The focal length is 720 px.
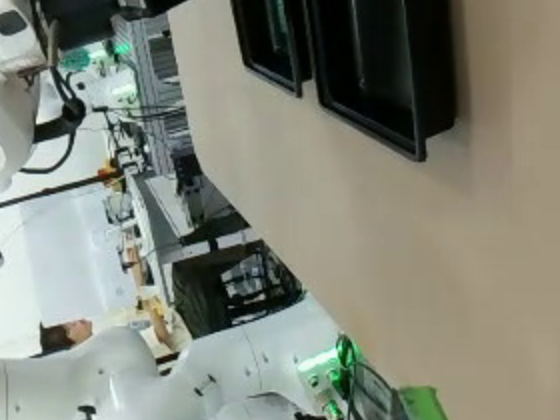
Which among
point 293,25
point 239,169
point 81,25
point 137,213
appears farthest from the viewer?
point 137,213

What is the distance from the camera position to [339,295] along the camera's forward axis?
64.9 cm

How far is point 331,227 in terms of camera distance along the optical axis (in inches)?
24.68

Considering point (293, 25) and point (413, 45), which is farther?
point (293, 25)

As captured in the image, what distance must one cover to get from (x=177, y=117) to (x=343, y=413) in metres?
1.804

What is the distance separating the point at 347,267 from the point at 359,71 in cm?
19.7

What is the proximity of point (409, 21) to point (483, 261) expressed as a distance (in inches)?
5.55

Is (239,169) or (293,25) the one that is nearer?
(293,25)

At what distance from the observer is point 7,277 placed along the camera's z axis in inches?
114.13

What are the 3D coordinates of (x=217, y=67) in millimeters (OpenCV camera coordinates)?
(-73, -170, 847)

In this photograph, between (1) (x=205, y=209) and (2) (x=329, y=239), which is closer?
(2) (x=329, y=239)

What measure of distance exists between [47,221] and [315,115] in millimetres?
2440

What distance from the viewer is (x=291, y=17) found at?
0.513m

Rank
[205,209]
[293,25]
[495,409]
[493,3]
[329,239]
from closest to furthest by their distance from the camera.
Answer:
[493,3]
[495,409]
[293,25]
[329,239]
[205,209]

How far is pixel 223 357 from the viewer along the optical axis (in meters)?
1.038

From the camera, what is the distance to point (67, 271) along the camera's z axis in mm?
2724

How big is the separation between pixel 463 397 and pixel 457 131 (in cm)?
18.2

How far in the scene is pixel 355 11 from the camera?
46.4 centimetres

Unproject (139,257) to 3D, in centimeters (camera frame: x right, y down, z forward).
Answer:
(-53.3, 17.8, 270.5)

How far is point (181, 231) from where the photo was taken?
10.267 ft

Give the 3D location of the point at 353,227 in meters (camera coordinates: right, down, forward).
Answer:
(0.059, 0.013, 0.580)

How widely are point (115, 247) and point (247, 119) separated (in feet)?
6.884

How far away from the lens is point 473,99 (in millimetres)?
367
